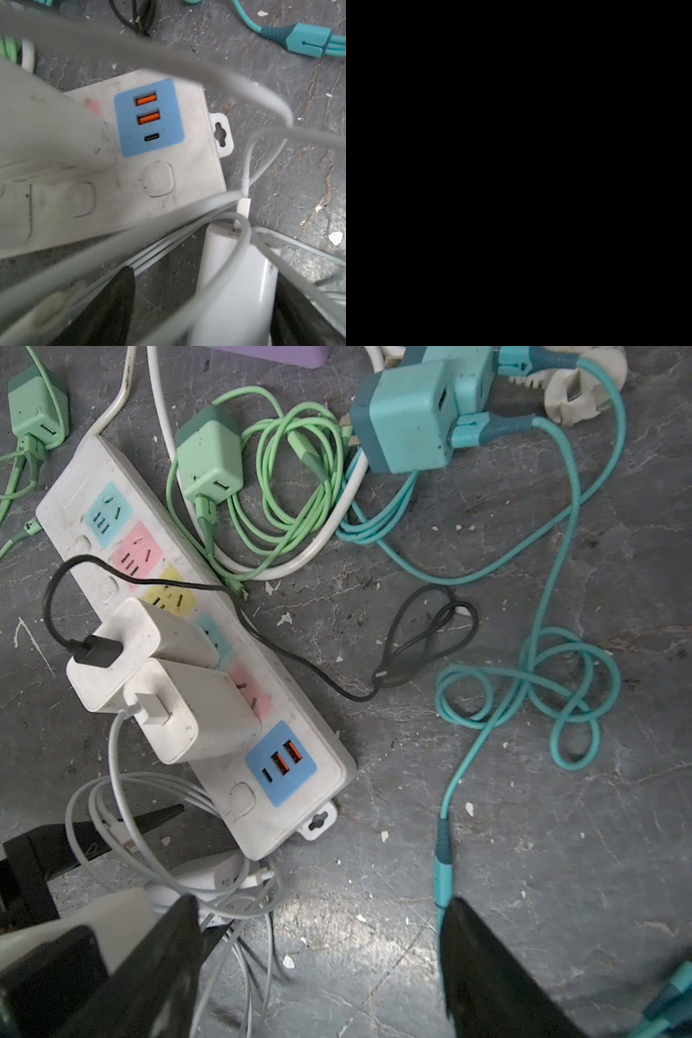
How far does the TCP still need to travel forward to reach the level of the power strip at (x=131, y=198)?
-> 20 mm
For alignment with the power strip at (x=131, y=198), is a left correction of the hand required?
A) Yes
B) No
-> A) Yes
